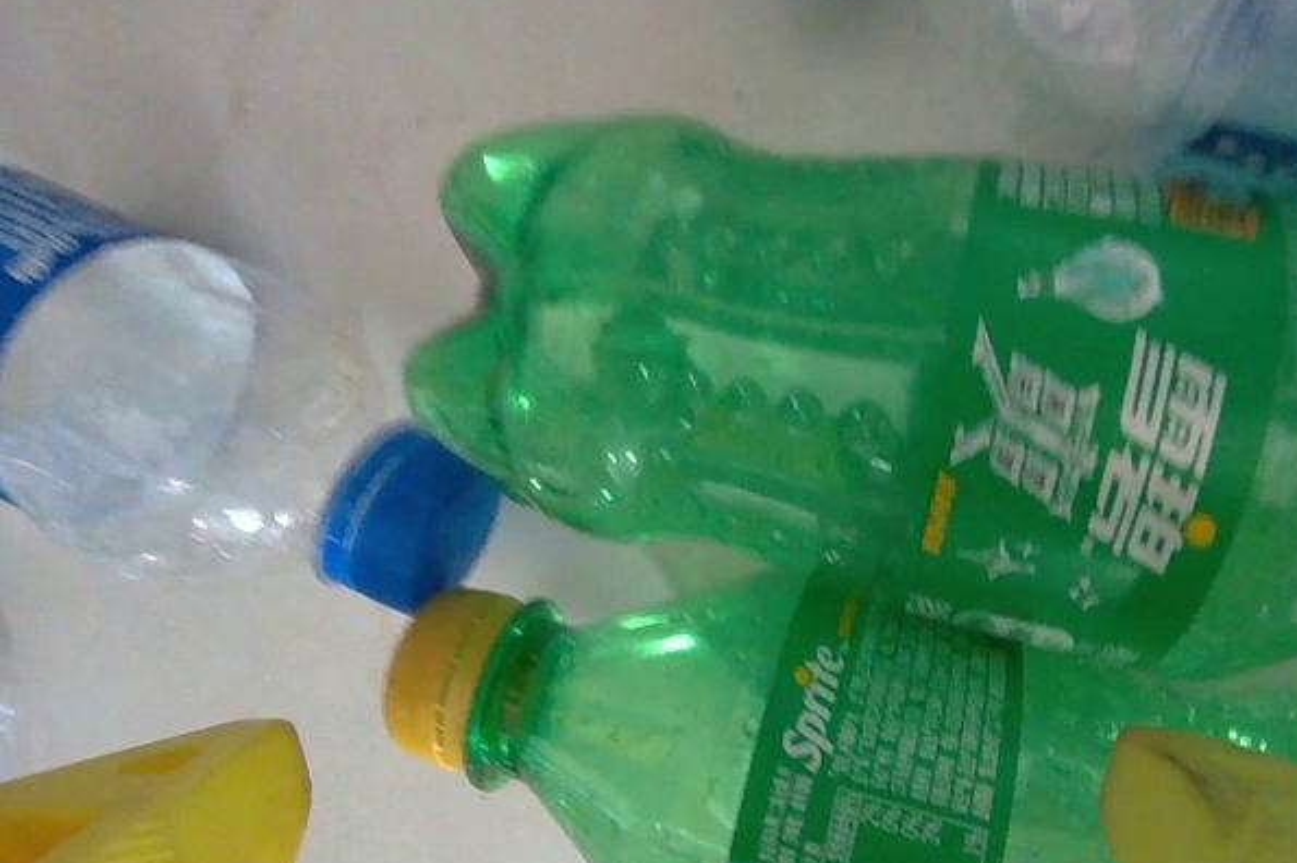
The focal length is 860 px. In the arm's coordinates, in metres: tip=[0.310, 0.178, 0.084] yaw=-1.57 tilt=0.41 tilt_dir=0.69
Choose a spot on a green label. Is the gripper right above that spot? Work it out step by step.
Green label: pixel (868, 840)
Where the gripper would land: (740, 702)
Offset right in the picture ≈ 0.017 m
Offset up in the picture ≈ -0.013 m
Picture right, in the arm's axes = (cos(yaw), sin(yaw)) = (cos(-1.57), sin(-1.57)) = (0.001, -1.000)
Picture up, in the arm's axes = (-sin(yaw), cos(yaw)) = (1.000, 0.001)
Move = offset right * picture right + offset up * picture up = 0.017 * (0.001, -1.000) + (-0.013) * (1.000, 0.001) = (-0.013, -0.017) m
New position = tip + move = (0.310, 0.178) + (-0.013, -0.017) = (0.297, 0.161) m
Length of the move = sqrt((-0.013)^2 + (-0.017)^2) = 0.021 m
Lined up (within 0.02 m)? 0.021 >= 0.02, so no
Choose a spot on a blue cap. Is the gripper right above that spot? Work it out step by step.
Blue cap: pixel (408, 508)
Where the gripper would land: (740, 702)
Offset right in the picture ≈ -0.060 m
Offset up in the picture ≈ 0.018 m
Picture right, in the arm's axes = (cos(yaw), sin(yaw)) = (cos(-1.57), sin(-1.57)) = (0.001, -1.000)
Picture up, in the arm's axes = (-sin(yaw), cos(yaw)) = (1.000, 0.001)
Move = offset right * picture right + offset up * picture up = -0.060 * (0.001, -1.000) + 0.018 * (1.000, 0.001) = (0.018, 0.060) m
New position = tip + move = (0.310, 0.178) + (0.018, 0.060) = (0.328, 0.238) m
Length of the move = sqrt(0.018^2 + 0.060^2) = 0.063 m
Lined up (within 0.02 m)? 0.063 >= 0.02, so no
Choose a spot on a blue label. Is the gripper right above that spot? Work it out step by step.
Blue label: pixel (55, 229)
Where the gripper would land: (740, 702)
Offset right in the picture ≈ -0.121 m
Offset up in the picture ≈ 0.063 m
Picture right, in the arm's axes = (cos(yaw), sin(yaw)) = (cos(-1.57), sin(-1.57)) = (0.001, -1.000)
Picture up, in the arm's axes = (-sin(yaw), cos(yaw)) = (1.000, 0.001)
Move = offset right * picture right + offset up * picture up = -0.121 * (0.001, -1.000) + 0.063 * (1.000, 0.001) = (0.063, 0.121) m
New position = tip + move = (0.310, 0.178) + (0.063, 0.121) = (0.373, 0.299) m
Length of the move = sqrt(0.063^2 + 0.121^2) = 0.136 m
Lined up (within 0.02 m)? 0.136 >= 0.02, so no
